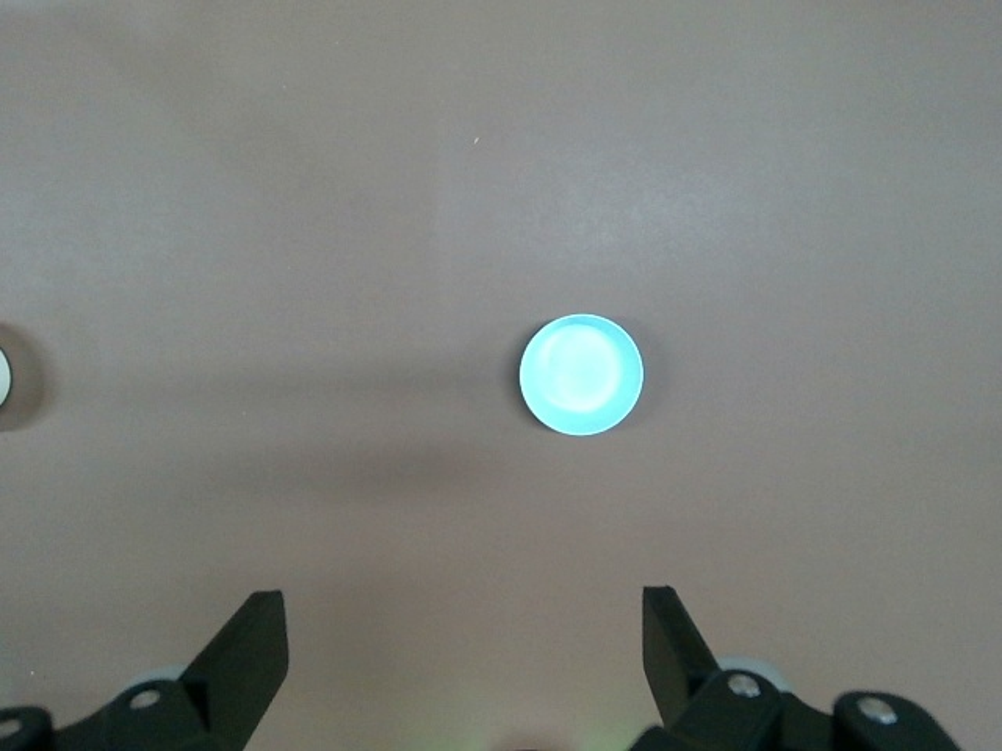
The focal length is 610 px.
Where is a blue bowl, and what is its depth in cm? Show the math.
Pixel: (581, 376)
Edges: (519, 375), (644, 375)
Apparent size = 644 - 519 = 125 px
Physical size ≈ 12.5 cm
Distance = focal length × physical size / apparent size = 610 × 12.5 / 125 = 61.0 cm
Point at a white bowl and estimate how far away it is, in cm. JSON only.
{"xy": [5, 384], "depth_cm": 64.7}
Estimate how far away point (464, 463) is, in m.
0.660
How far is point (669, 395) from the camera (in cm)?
64.0
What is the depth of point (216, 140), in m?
0.612
